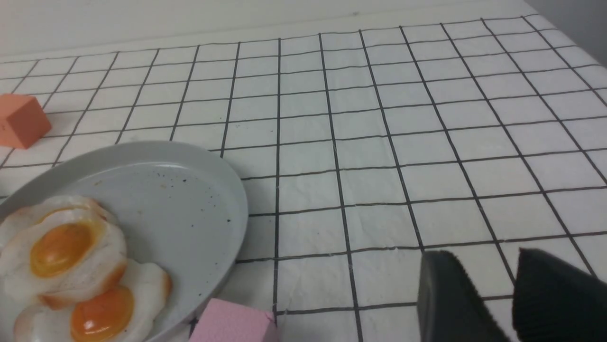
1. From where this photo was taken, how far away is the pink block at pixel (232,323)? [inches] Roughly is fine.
approx. 8 inches
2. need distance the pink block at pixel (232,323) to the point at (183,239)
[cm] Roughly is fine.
approx. 10 centimetres
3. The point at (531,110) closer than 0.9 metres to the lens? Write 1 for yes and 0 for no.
1
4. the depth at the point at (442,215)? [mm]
approx. 296 millimetres
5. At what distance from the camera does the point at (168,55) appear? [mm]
approx. 496 millimetres
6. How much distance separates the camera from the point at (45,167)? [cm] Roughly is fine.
approx. 37 centimetres
